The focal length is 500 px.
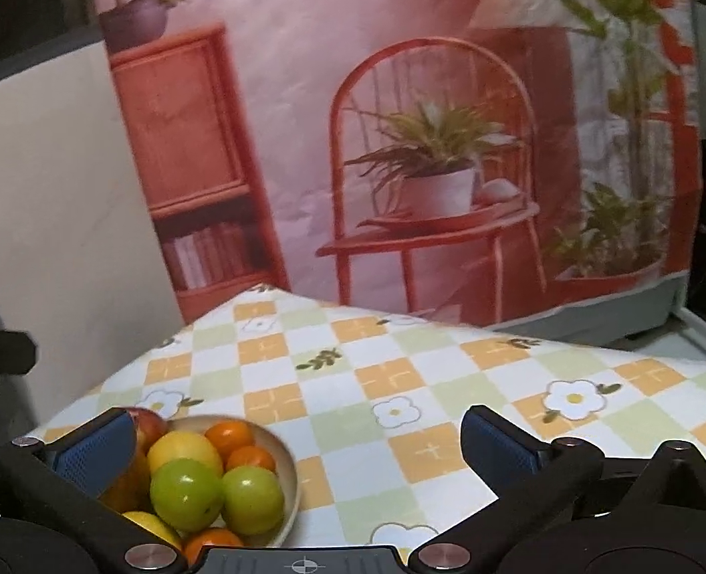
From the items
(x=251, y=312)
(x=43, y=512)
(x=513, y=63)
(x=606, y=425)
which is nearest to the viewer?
(x=43, y=512)

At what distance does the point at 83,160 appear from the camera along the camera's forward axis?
1019 mm

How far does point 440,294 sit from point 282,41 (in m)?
0.559

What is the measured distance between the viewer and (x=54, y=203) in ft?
3.406

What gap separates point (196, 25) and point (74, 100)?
461mm

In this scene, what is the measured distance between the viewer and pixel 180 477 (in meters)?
0.270

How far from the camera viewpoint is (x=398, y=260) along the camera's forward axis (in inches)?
37.13

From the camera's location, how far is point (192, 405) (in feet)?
1.503

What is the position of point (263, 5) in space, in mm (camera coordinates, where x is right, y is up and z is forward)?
(-137, 466, 720)

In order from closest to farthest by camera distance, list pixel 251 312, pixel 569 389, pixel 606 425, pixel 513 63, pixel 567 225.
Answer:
pixel 606 425, pixel 569 389, pixel 251 312, pixel 513 63, pixel 567 225

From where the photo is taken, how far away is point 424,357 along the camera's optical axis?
48.2 centimetres

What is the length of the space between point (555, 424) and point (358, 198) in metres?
0.601

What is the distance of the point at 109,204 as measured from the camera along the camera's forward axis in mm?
1069

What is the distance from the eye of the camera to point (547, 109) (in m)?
0.882

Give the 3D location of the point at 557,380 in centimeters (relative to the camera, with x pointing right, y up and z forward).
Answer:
(18.3, -8.2, 41.3)

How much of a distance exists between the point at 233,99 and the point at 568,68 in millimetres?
646

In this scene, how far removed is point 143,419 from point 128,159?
34.25 inches

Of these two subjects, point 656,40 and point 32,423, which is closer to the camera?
point 656,40

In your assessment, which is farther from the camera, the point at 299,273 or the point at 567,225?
the point at 567,225

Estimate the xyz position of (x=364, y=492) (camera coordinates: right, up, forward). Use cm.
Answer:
(1.0, -14.6, 33.5)

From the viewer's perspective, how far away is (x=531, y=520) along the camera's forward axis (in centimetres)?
6.6

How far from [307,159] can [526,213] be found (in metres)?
0.451

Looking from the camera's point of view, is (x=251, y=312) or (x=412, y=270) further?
(x=412, y=270)
